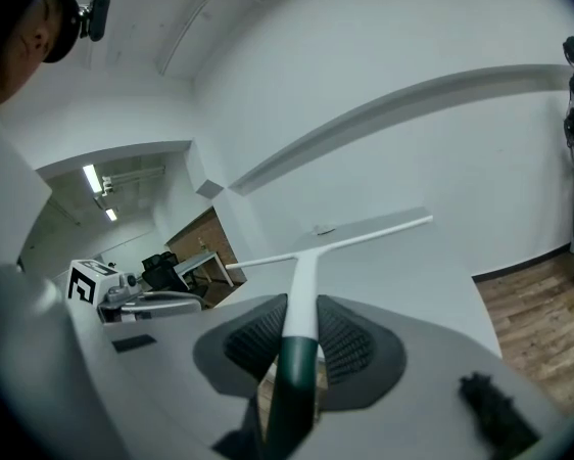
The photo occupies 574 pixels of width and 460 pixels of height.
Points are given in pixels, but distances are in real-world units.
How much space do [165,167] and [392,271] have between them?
3806 millimetres

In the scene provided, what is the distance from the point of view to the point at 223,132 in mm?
1347

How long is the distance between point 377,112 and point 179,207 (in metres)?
3.36

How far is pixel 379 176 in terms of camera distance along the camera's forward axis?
0.89 m

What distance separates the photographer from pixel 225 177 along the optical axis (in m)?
1.56

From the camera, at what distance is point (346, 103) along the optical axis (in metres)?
0.71

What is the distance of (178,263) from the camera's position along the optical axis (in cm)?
363.2

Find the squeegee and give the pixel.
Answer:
(314, 254)

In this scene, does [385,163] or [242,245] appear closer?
[385,163]

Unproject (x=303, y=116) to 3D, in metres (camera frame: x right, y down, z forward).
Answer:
(0.099, -0.768, 0.881)

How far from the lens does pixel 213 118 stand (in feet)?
4.43

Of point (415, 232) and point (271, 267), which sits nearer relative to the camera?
point (415, 232)

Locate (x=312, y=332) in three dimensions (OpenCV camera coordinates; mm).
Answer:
(15, 67, 90)

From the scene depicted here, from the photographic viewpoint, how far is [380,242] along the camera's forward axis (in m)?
0.66

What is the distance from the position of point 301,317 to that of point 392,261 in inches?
21.64

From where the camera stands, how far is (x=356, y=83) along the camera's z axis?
2.031 feet

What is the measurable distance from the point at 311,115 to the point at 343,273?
97.5 centimetres
